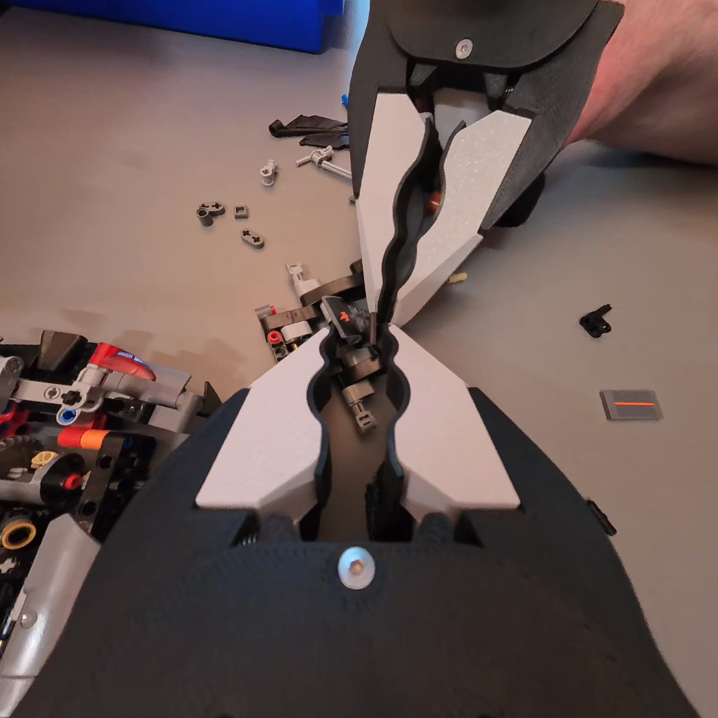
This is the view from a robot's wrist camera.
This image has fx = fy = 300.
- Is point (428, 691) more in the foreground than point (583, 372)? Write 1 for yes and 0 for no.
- 1
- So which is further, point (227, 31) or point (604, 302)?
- Point (227, 31).
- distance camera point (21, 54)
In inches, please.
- 8.6 inches.
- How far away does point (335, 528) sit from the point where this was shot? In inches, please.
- 5.5 inches.
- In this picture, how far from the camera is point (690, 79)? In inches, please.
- 6.5 inches.
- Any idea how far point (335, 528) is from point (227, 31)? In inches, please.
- 14.4 inches.
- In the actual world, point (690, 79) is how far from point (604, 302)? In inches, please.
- 4.8 inches.
